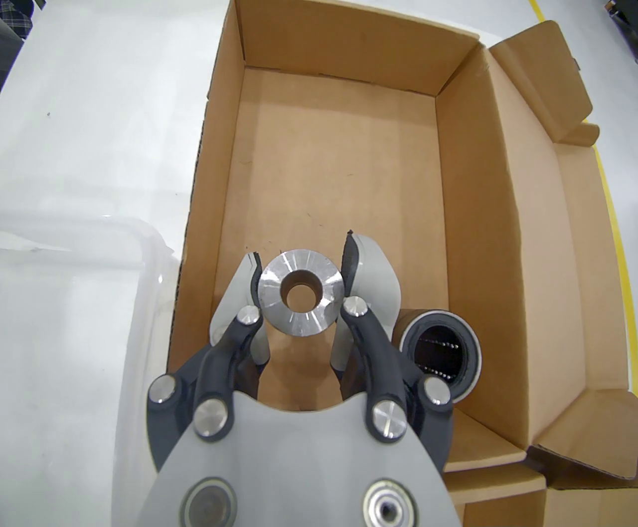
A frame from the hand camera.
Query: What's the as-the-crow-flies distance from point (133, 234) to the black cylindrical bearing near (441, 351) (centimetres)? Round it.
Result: 24 centimetres
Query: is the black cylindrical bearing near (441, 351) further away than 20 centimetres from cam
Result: no
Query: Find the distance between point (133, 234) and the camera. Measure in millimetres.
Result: 193 millimetres
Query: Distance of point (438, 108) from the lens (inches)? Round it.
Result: 10 inches
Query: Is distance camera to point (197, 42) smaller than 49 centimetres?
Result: yes
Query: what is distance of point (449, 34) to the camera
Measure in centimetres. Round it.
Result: 19 centimetres
